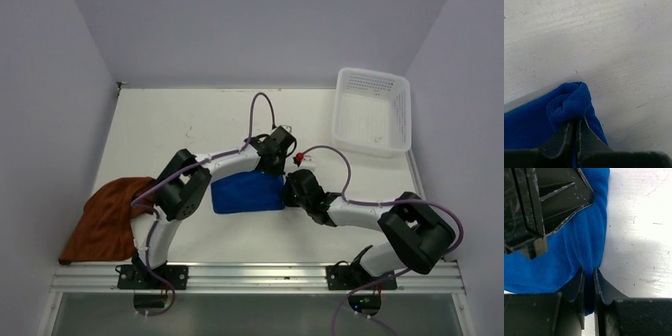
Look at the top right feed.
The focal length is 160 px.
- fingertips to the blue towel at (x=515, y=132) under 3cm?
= no
